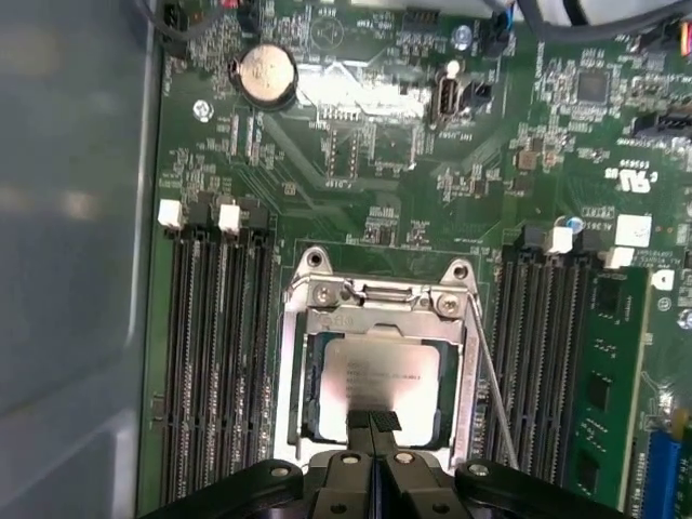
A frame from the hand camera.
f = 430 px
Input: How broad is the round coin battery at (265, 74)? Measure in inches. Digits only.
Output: 1.0
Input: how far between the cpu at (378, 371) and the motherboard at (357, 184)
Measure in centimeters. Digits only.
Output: 7.2
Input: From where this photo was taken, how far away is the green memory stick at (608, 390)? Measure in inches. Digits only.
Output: 5.8
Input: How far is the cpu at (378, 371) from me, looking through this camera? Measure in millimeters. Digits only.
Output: 161
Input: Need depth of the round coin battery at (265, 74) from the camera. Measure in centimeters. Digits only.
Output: 15.6
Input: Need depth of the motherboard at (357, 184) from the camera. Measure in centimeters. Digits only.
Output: 16.5
